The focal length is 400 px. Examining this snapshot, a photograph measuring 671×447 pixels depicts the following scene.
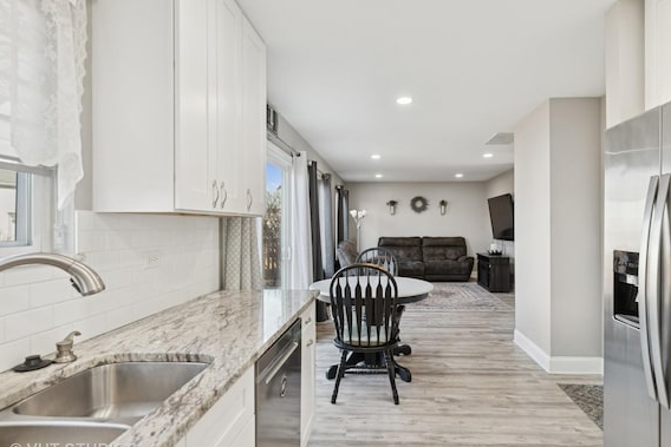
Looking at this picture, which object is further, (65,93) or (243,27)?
(243,27)

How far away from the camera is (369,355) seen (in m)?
3.63

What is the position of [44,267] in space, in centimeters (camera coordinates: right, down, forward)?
(-95, 14, 133)

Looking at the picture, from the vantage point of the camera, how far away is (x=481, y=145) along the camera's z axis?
5.62 metres

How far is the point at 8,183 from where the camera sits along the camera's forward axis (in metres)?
1.28

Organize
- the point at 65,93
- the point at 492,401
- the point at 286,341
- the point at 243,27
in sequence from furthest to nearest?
1. the point at 492,401
2. the point at 243,27
3. the point at 286,341
4. the point at 65,93

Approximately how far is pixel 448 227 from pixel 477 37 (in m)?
8.20

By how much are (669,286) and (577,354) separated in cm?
248

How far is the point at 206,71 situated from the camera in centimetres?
170

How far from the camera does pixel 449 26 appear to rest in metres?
2.27

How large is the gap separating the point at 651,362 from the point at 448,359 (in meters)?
2.52

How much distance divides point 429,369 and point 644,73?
272 centimetres

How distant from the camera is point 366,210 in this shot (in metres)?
10.4

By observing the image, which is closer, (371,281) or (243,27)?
(243,27)

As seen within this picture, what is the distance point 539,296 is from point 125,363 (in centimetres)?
358

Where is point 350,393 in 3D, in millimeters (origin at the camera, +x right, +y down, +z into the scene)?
(118, 1334, 3107)

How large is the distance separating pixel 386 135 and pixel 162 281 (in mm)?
3651

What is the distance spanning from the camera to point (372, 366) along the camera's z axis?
3.48 m

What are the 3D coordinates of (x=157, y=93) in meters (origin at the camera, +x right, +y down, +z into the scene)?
(-0.66, -0.49, 1.50)

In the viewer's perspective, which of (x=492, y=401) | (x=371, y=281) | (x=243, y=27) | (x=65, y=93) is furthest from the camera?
(x=371, y=281)

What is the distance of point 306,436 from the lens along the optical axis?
2213mm

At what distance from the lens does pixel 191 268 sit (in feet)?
7.49

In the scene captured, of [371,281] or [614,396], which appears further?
[371,281]
